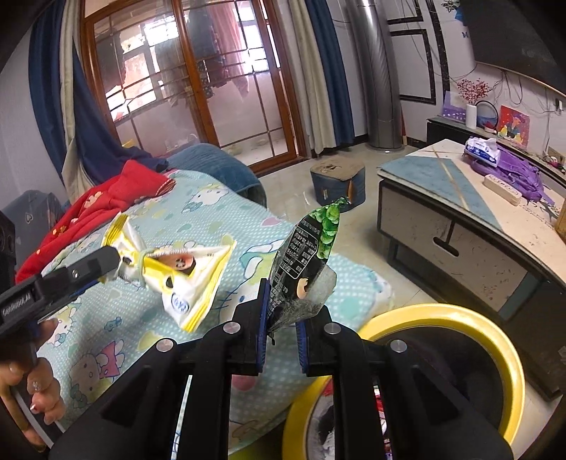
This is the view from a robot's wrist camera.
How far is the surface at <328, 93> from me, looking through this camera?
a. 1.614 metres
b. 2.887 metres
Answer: a.
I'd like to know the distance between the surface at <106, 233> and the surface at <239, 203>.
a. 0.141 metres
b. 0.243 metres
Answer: b.
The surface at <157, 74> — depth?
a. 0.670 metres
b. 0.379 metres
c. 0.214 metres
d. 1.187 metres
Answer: d.
